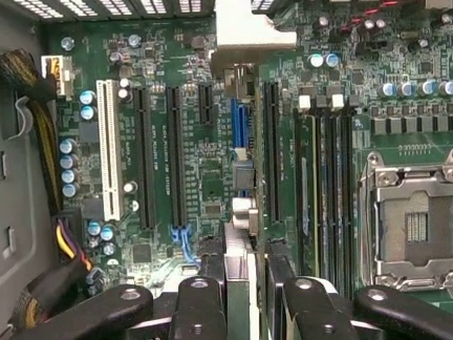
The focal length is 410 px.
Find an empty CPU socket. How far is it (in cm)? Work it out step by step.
Position in the image: (421, 228)
Endpoints: (415, 165), (417, 289)
Size in pixels = √((417 - 415)² + (289 - 165)²) = 124 px
Real size ≈ 8.4 cm
Depth = focal length × real size / size in pixels = 410 × 8.4 / 124 = 27.8 cm
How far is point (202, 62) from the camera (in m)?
0.262
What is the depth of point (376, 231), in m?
0.270
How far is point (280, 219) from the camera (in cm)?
26.6
